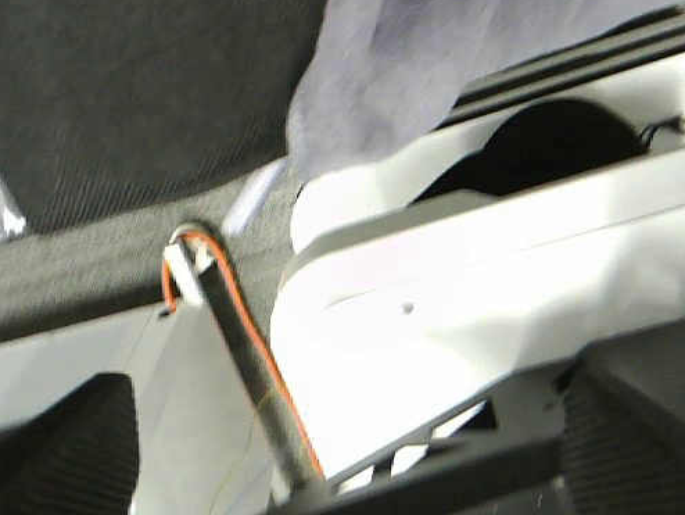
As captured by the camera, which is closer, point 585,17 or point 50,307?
point 585,17

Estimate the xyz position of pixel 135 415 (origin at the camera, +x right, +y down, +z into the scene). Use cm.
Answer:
(-3.6, 2.7, 11.9)

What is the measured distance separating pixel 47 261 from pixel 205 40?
0.913m

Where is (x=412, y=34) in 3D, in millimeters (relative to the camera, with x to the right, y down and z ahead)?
(20, -64, 196)

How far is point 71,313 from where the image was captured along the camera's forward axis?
1057mm

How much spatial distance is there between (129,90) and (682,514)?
18.6cm

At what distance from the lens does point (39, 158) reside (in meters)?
0.223

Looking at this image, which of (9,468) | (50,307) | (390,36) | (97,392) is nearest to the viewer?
(9,468)

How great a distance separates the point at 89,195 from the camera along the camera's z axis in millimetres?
229

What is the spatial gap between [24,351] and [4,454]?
95.6cm

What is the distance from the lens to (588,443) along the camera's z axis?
11.2cm

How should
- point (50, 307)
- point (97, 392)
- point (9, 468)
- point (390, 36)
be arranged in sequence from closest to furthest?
point (9, 468)
point (97, 392)
point (390, 36)
point (50, 307)

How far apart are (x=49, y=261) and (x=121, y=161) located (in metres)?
0.880

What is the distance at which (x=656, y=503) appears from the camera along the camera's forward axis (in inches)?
3.62

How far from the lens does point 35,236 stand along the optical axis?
0.821 ft

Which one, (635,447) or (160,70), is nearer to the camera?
(635,447)

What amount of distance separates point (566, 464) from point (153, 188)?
0.159m

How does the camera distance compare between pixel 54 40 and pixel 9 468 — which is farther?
pixel 54 40

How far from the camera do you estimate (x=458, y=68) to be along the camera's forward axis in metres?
0.200

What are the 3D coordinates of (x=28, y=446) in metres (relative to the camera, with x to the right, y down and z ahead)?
(-0.041, 0.024, 0.091)

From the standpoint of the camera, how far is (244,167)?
0.225m

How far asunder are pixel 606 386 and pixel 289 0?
143mm

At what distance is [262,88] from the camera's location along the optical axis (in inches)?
8.28
